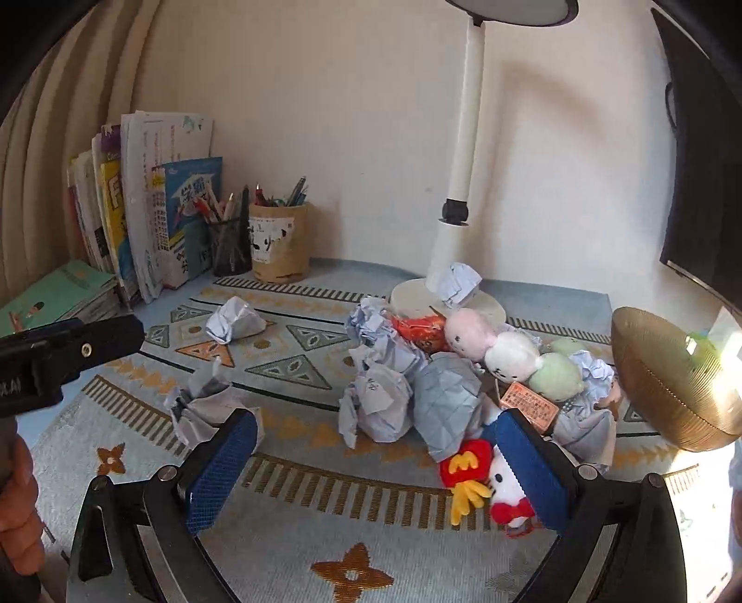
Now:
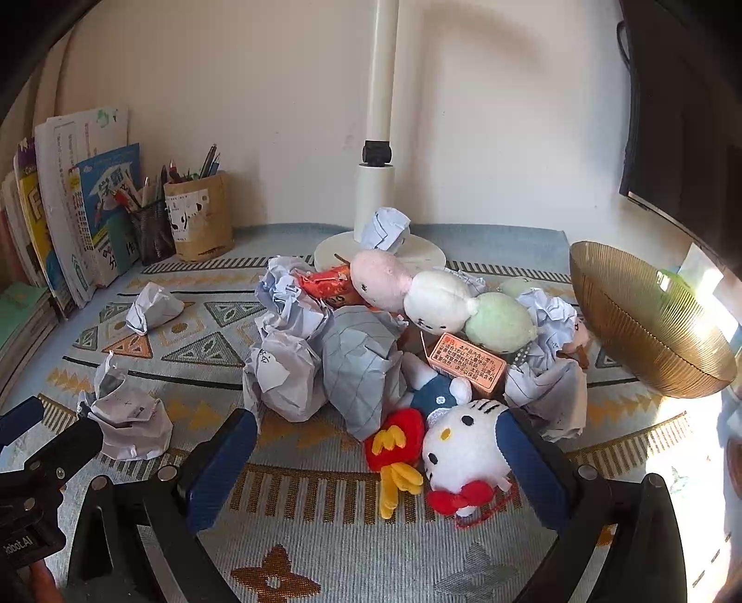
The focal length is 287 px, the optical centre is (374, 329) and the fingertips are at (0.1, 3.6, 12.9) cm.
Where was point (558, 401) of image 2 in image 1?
[592, 443]
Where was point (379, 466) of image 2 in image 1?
[453, 483]
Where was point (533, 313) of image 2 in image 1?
[580, 371]
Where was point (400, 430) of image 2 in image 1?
[474, 455]
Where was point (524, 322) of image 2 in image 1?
[576, 378]
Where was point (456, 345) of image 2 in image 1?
[522, 392]
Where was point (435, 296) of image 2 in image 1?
[514, 352]
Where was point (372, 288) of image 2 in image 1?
[464, 340]
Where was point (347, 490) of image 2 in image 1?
[422, 501]
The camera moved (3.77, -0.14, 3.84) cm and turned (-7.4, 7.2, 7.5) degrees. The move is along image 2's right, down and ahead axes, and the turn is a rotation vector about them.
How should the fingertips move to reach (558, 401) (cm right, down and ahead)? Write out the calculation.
In image 1: (592, 443)
Lens distortion: too large to triangulate
Estimated depth ≈ 13.5 cm
Right of the camera ≈ 10.4 cm
Down from the camera ≈ 4.1 cm
Offset = (right, down, depth) - fingertips = (10.4, 4.1, 13.5) - (0.1, 3.6, 12.9) = (10.3, 0.5, 0.6) cm
Between the fingers? no
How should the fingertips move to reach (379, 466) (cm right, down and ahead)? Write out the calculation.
In image 1: (453, 483)
Lens distortion: too large to triangulate
Estimated depth ≈ 13.8 cm
Right of the camera ≈ 0.2 cm
Down from the camera ≈ 7.2 cm
Offset = (right, down, depth) - fingertips = (0.2, 7.2, 13.8) - (0.1, 3.6, 12.9) = (0.1, 3.6, 0.9) cm
Between the fingers? no
